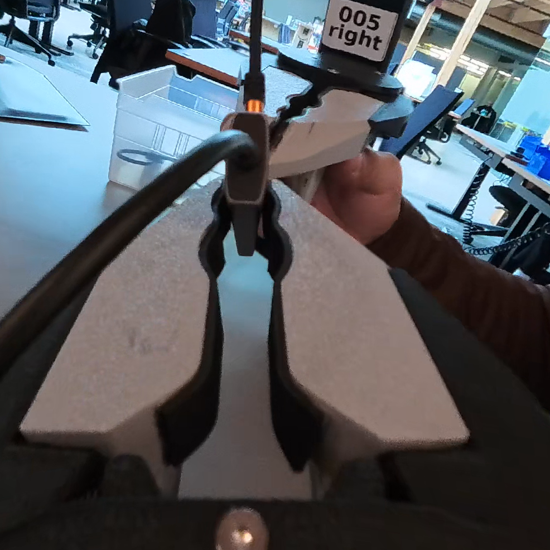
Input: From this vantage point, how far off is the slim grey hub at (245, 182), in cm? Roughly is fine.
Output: Roughly 11 cm.
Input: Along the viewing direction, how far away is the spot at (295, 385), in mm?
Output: Roughly 74 mm.
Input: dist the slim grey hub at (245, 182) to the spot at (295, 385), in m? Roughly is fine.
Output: Roughly 0.06 m.
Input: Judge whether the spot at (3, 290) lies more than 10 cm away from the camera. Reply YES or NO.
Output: YES.
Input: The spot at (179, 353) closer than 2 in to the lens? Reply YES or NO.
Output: NO.
